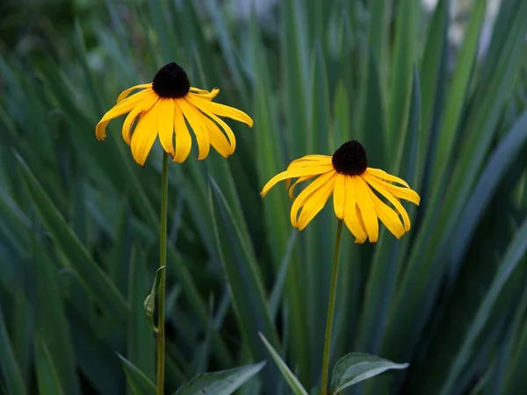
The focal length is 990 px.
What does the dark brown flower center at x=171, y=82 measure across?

Best guess: 2 centimetres.

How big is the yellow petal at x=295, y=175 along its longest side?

I'd put the yellow petal at x=295, y=175 at 3 centimetres.

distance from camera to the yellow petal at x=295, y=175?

It's about 46 centimetres away.

